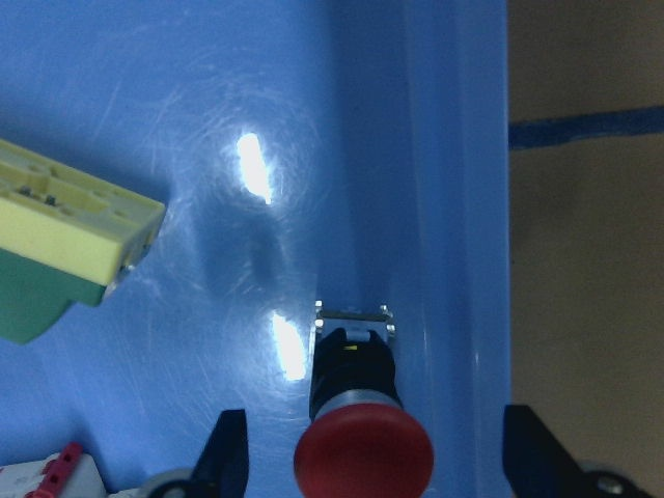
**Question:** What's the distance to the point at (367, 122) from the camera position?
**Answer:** about 17.4 cm

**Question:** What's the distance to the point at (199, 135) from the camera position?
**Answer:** about 17.3 cm

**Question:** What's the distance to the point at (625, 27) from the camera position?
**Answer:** about 17.0 cm

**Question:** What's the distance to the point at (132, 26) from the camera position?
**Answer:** about 16.1 cm

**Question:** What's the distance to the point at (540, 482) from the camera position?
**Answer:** about 12.8 cm

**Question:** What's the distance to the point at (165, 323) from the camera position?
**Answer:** about 19.5 cm

